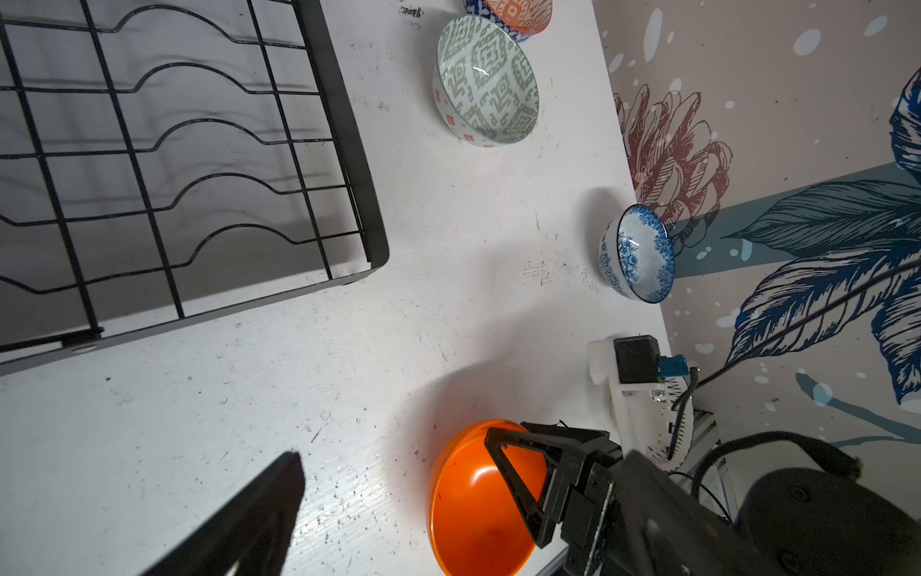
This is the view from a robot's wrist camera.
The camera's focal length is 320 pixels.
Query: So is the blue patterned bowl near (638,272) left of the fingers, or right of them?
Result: right
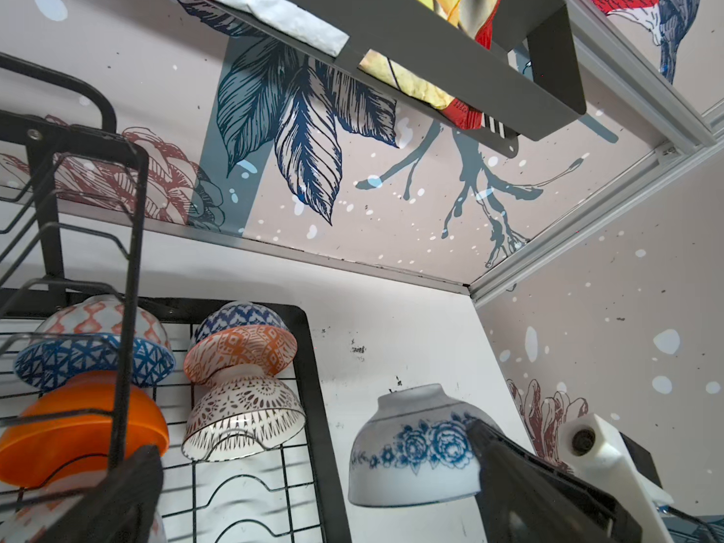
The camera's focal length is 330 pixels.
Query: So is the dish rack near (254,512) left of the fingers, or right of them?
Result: left
